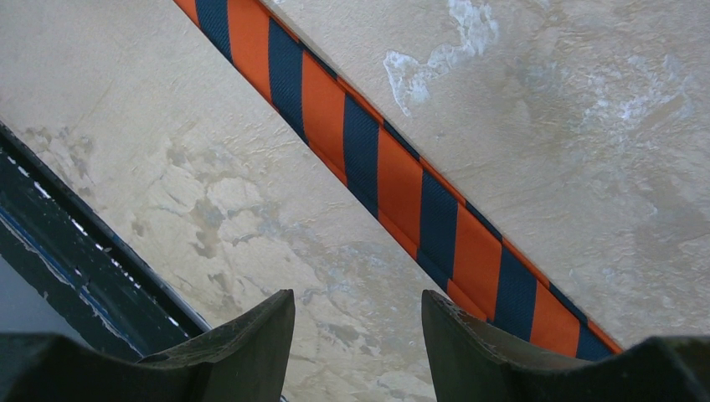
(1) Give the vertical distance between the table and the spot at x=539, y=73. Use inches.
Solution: 0.0
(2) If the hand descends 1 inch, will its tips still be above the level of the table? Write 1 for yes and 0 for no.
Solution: 1
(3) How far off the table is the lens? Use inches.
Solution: 7.6
